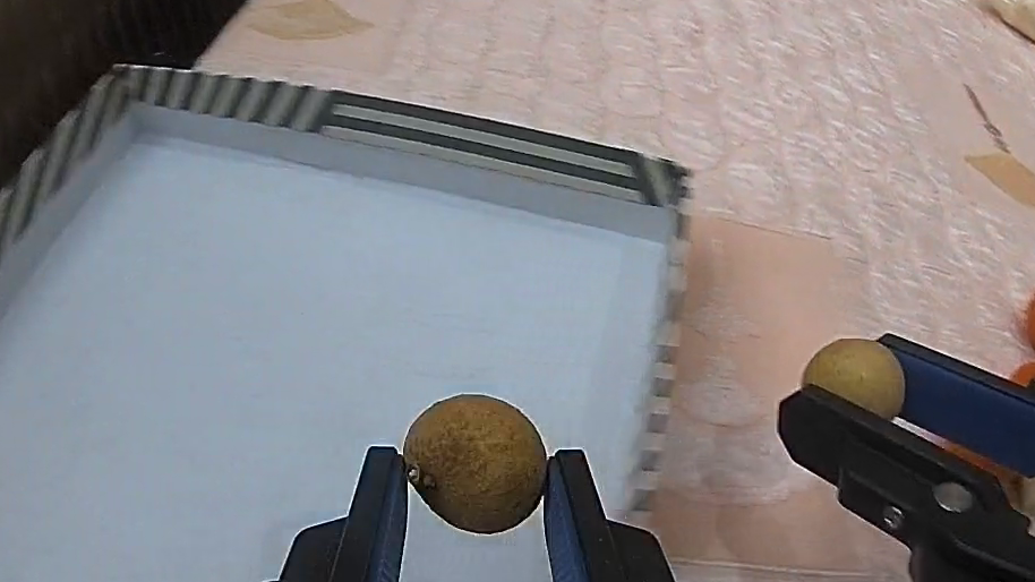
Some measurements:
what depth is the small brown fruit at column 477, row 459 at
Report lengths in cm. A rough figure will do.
around 11 cm
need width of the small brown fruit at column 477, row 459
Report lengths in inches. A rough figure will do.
around 1 in
